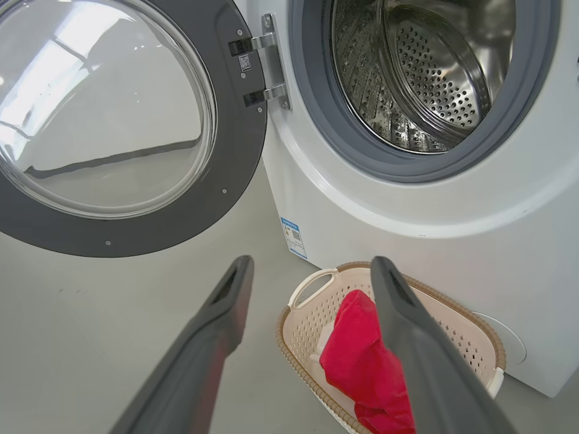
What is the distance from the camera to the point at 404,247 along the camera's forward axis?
463 millimetres

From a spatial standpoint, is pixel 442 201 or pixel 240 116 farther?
pixel 240 116

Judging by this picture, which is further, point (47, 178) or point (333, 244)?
point (333, 244)

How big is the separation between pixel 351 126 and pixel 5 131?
49.4cm

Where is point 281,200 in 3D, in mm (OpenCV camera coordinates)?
(-19, -38, 697)

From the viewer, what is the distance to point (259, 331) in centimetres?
64.3

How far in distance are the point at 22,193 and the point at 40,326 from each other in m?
0.62

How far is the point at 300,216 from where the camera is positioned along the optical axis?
2.175 ft

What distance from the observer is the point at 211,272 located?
0.85m

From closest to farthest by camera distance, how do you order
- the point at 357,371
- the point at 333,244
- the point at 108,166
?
the point at 357,371
the point at 108,166
the point at 333,244

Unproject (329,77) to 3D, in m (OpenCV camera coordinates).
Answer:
(0.067, -0.235, 0.519)

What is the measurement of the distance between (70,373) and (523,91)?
944mm

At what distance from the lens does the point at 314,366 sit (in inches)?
18.97

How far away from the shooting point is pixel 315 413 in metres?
0.48

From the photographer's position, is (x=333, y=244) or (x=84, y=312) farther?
(x=84, y=312)

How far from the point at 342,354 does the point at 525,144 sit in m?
0.32

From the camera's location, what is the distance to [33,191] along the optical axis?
429mm

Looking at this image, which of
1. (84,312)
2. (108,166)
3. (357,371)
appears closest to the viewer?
(357,371)

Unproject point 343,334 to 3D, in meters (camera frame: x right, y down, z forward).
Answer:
(0.072, 0.158, 0.388)

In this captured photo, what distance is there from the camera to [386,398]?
1.210 feet

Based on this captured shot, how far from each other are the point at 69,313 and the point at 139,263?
228mm

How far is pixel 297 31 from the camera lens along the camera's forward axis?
1.473 ft

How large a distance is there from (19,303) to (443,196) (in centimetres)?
123.3
